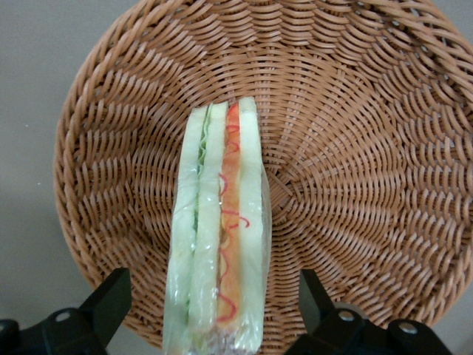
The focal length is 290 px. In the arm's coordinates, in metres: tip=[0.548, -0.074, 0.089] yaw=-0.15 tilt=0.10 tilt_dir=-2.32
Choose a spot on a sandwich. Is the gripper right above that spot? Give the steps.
Sandwich: pixel (219, 237)
Where the gripper would land: (217, 273)
Offset right in the picture ≈ 0.003 m
Offset up in the picture ≈ 0.027 m
Picture right, in the arm's axes = (cos(yaw), sin(yaw)) = (cos(-0.15), sin(-0.15)) = (0.989, -0.149)
Picture up, in the arm's axes = (-sin(yaw), cos(yaw)) = (0.149, 0.989)
Move = offset right * picture right + offset up * picture up = 0.003 * (0.989, -0.149) + 0.027 * (0.149, 0.989) = (0.007, 0.026) m
New position = tip + move = (0.548, -0.074) + (0.007, 0.026) = (0.555, -0.048) m
Length of the move = sqrt(0.007^2 + 0.026^2) = 0.027 m
Lined up (within 0.02 m)? 0.027 >= 0.02, so no
